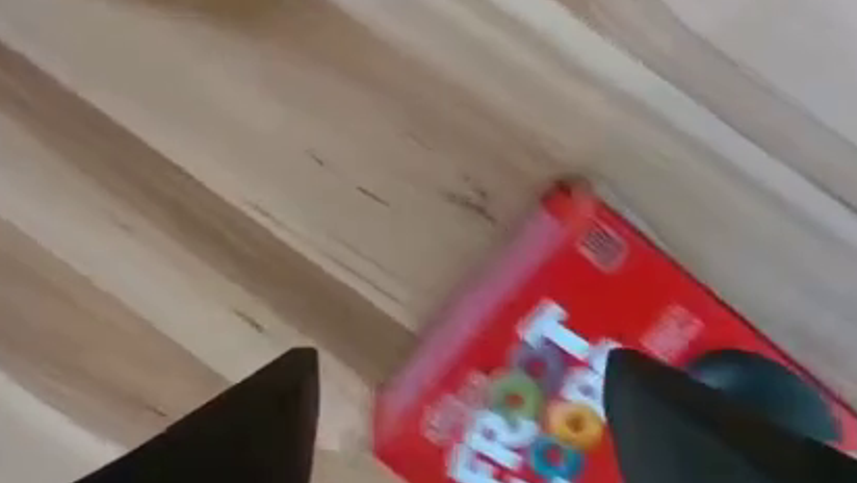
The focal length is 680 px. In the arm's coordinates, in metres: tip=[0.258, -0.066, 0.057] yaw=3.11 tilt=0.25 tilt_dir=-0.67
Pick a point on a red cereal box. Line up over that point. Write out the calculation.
Red cereal box: at (491, 436)
Where the gripper would land: (503, 284)
Gap right in the image ≈ -0.003 m
Gap up in the image ≈ -0.043 m
Image right, in the arm's axes = (cos(yaw), sin(yaw)) = (cos(3.11), sin(3.11)) = (-1.000, 0.032)
Image up, in the arm's axes = (-sin(yaw), cos(yaw)) = (-0.032, -1.000)
Move = gap right × image right + gap up × image up = -0.003 × (-1.000, 0.032) + (-0.043) × (-0.032, -1.000) = (0.004, 0.043) m
New position = tip + move = (0.258, -0.066) + (0.004, 0.043) = (0.262, -0.023) m
Distance to move = √(0.004² + 0.043²) = 0.043 m
Lined up before the move (within 0.02 m)? 0.043 ≥ 0.02, so no
